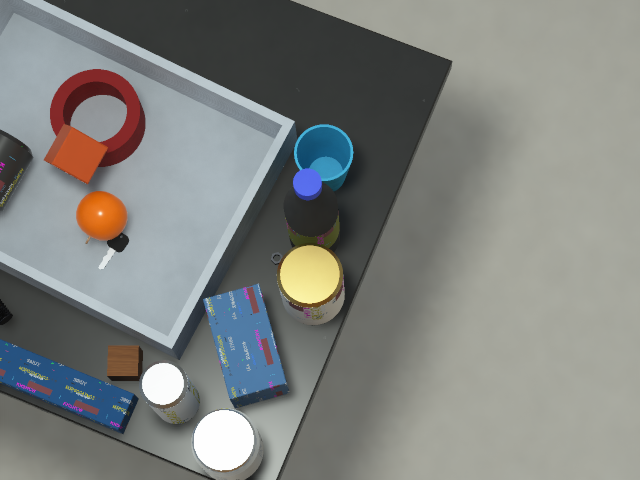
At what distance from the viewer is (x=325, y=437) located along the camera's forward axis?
246.7 cm

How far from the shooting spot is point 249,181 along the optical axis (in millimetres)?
1920

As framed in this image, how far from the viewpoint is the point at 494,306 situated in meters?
2.509

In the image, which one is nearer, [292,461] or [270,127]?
[270,127]

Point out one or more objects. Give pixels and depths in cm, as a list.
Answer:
- bottle [312,211]: 173.1 cm
- box [246,346]: 179.9 cm

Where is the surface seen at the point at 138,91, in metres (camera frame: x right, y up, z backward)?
(-0.221, 0.181, -1.952)

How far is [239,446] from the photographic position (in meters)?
1.751

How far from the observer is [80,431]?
2.481 meters

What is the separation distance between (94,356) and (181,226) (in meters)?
0.184

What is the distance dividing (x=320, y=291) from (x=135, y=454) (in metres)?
0.799

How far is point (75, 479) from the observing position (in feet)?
8.082

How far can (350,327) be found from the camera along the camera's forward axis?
2.508 metres

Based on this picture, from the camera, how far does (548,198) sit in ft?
8.361

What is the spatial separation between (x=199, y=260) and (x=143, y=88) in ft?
0.746

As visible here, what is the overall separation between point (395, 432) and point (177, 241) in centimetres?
69.4

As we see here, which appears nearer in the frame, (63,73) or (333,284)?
(333,284)

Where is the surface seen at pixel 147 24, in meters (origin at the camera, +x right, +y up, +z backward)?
(-0.212, 0.265, -1.976)

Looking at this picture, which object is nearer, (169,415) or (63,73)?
(169,415)
